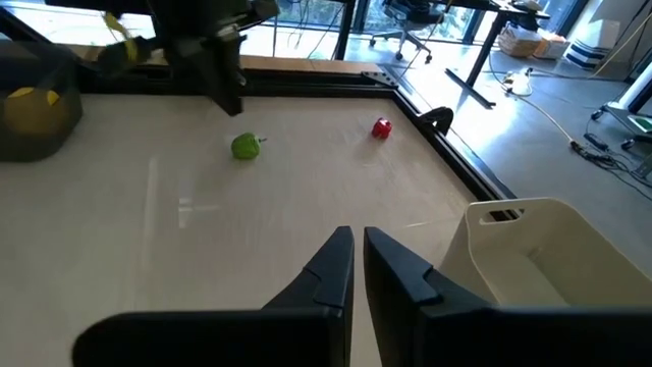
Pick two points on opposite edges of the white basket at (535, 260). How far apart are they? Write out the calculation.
Real size ≈ 15.2 cm
Opposite edges: (448, 252), (619, 252)
Size in the image = 619 − 448 = 171 px
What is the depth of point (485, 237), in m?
0.348
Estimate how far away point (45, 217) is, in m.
0.312
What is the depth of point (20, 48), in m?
0.424
